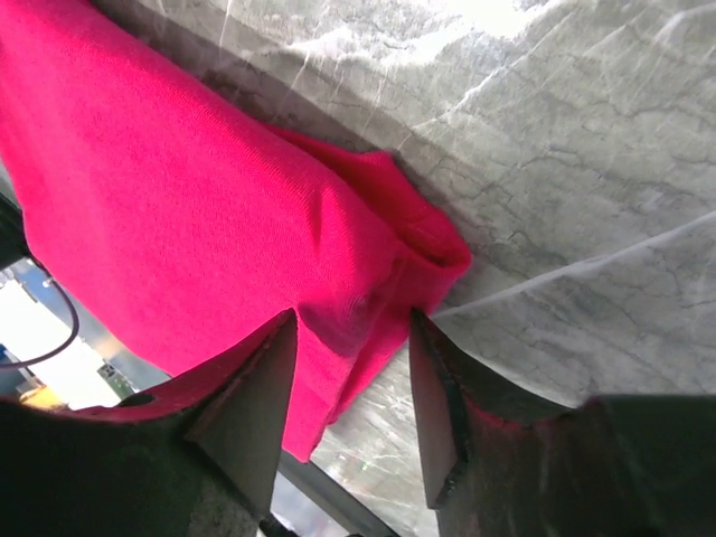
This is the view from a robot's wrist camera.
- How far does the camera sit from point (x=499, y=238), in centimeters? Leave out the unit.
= 10.9
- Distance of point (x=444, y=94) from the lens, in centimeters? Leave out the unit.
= 9.4
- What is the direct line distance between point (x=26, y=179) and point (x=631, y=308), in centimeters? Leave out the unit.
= 28.0
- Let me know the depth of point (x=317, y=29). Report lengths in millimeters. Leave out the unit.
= 103
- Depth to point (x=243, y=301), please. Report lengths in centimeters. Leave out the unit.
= 16.7
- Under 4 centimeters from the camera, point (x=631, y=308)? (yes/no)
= no
